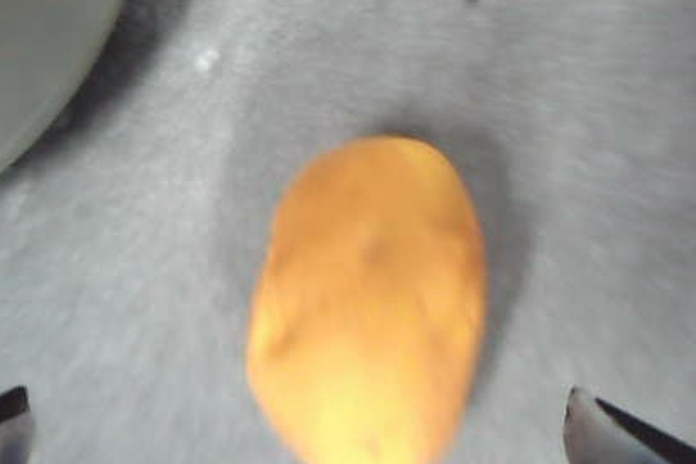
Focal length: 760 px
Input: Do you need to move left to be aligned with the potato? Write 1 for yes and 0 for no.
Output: 0
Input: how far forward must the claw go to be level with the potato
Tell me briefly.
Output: 2.0 in from the fingertips.
